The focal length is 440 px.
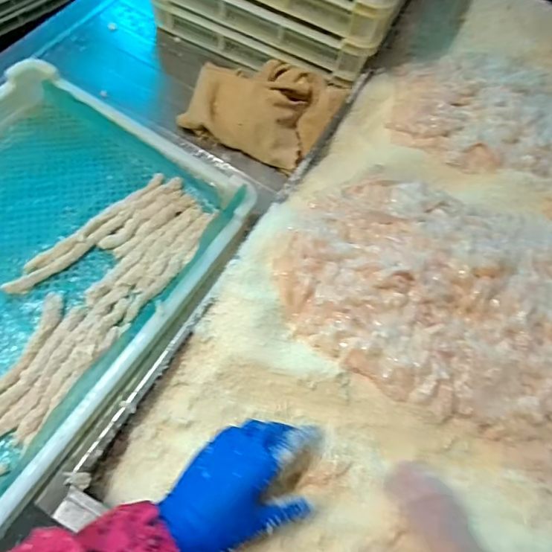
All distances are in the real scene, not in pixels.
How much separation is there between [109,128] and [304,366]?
17.73 inches

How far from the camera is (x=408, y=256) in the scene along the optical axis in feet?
1.56

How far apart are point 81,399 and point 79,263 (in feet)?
0.57

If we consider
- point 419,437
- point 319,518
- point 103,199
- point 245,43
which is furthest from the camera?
point 245,43

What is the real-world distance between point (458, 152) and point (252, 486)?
475 millimetres

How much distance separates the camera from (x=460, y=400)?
0.44 m

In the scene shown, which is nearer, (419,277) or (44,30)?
(419,277)

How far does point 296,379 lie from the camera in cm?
43.8

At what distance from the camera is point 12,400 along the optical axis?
1.502ft

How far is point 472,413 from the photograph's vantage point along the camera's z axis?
444mm

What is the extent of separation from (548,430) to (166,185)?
21.15 inches

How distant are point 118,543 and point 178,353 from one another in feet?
0.60

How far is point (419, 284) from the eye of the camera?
18.36 inches

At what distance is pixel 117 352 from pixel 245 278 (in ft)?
0.53

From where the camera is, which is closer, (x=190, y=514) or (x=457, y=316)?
(x=190, y=514)

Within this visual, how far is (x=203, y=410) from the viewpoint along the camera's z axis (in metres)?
0.44

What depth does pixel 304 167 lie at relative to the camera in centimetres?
57.1

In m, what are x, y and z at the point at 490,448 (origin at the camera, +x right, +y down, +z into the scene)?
(0.224, 0.180, 0.455)

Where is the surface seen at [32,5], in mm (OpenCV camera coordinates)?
(-911, -1011, 1633)

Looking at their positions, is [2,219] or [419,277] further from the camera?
[2,219]

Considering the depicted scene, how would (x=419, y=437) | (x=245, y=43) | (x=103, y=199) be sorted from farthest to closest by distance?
1. (x=245, y=43)
2. (x=103, y=199)
3. (x=419, y=437)

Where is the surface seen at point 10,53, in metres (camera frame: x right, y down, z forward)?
(-0.414, -0.347, 0.681)

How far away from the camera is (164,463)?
0.41m
